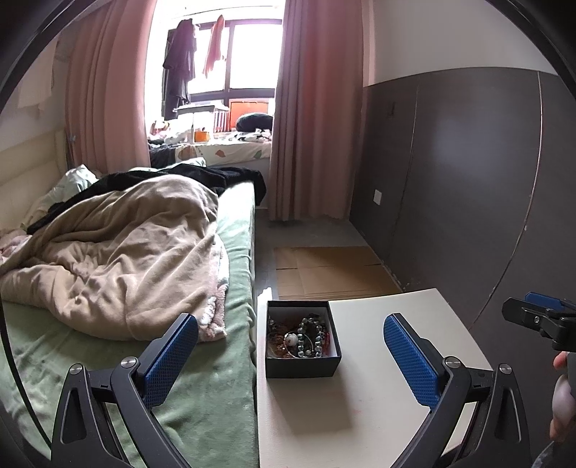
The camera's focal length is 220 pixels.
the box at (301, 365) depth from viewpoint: 27 cm
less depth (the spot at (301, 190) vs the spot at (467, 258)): the spot at (467, 258)
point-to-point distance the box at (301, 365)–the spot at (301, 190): 153 cm
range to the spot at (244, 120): 163 cm
